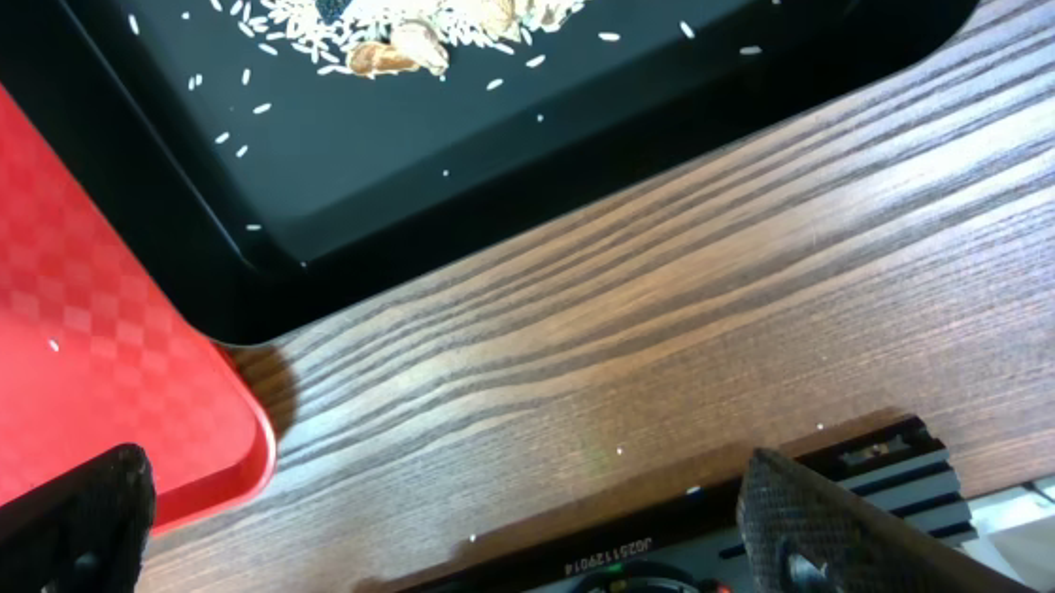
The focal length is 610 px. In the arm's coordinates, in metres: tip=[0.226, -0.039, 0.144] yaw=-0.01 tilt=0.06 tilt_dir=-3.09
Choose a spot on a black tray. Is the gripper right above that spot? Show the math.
Black tray: at (399, 169)
Spot straight below the gripper: (472, 176)
Gap right in the picture ≈ -0.028 m
Gap up in the picture ≈ 0.002 m
Picture right, in the arm's axes = (cos(yaw), sin(yaw)) = (cos(-0.01), sin(-0.01)) = (1.000, -0.010)
Picture up, in the arm's axes = (-sin(yaw), cos(yaw)) = (0.010, 1.000)
Move = gap right × picture right + gap up × picture up = -0.028 × (1.000, -0.010) + 0.002 × (0.010, 1.000) = (-0.028, 0.002) m
New position = tip + move = (0.226, -0.039) + (-0.028, 0.002) = (0.198, -0.037) m
Length of the move = √((-0.028)² + 0.002²) = 0.028 m
Lined up (within 0.02 m)? 0.028 ≥ 0.02, so no
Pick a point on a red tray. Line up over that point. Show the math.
Red tray: at (29, 359)
Spot straight below the gripper: (472, 176)
Gap right in the picture ≈ -0.210 m
Gap up in the picture ≈ -0.099 m
Picture right, in the arm's axes = (cos(yaw), sin(yaw)) = (cos(-0.01), sin(-0.01)) = (1.000, -0.010)
Picture up, in the arm's axes = (-sin(yaw), cos(yaw)) = (0.010, 1.000)
Move = gap right × picture right + gap up × picture up = -0.210 × (1.000, -0.010) + (-0.099) × (0.010, 1.000) = (-0.211, -0.097) m
New position = tip + move = (0.226, -0.039) + (-0.211, -0.097) = (0.015, -0.136) m
Length of the move = √((-0.211)² + (-0.097)²) = 0.232 m
Lined up to begin with (within 0.02 m)? 0.232 ≥ 0.02, so no
